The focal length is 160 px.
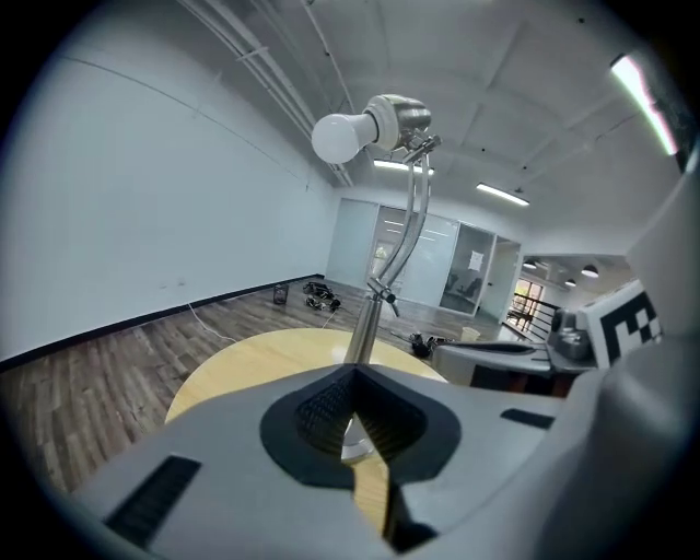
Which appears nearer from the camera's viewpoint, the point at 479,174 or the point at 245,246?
the point at 245,246

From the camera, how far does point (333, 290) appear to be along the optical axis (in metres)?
3.74

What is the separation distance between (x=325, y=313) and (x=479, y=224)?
4392 millimetres

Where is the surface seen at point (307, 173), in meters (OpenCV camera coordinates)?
(-0.917, -2.251, 2.976)

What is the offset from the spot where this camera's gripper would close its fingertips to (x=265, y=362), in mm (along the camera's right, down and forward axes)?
(-207, 130, 219)

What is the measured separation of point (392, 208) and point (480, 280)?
121.14 inches

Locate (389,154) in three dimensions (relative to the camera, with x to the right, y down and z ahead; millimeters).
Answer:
(932, -3169, 3436)

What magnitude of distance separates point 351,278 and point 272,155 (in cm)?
336.1

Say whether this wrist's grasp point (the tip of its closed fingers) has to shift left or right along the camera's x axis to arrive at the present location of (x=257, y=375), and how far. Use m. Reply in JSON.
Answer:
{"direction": "left", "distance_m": 0.202}

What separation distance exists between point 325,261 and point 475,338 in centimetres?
397.1

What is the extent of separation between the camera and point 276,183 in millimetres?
2307

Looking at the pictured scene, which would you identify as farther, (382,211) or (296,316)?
(382,211)

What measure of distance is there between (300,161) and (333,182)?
1557 millimetres

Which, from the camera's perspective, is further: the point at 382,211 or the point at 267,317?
the point at 382,211

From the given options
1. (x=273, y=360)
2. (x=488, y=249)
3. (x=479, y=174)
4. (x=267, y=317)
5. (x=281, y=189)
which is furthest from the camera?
(x=488, y=249)

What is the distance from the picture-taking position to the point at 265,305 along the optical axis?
215.2 centimetres

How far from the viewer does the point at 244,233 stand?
2052mm

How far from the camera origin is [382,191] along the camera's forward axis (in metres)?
4.07

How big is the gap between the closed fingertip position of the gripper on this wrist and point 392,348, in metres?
0.44

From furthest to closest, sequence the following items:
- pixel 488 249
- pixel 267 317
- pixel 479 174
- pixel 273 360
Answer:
1. pixel 488 249
2. pixel 479 174
3. pixel 267 317
4. pixel 273 360

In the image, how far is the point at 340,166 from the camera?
3.17 metres

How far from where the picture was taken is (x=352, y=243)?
4.43 meters

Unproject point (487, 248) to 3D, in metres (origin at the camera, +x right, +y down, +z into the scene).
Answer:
(3.579, -0.888, 3.613)

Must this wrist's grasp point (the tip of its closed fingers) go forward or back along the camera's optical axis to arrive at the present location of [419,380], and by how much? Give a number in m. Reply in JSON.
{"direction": "back", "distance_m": 0.031}

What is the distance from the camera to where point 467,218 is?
363.3 cm

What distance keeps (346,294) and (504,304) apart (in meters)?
4.46

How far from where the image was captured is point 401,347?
1.88 m
